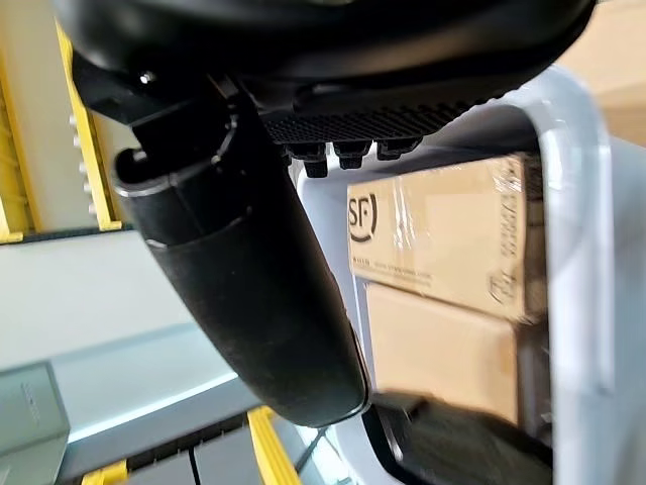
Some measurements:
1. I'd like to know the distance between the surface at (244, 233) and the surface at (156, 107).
24 mm
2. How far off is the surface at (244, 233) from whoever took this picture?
55 mm
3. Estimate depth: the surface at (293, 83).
53 mm
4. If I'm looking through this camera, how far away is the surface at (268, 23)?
41 mm
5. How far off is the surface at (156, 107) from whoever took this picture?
49 mm
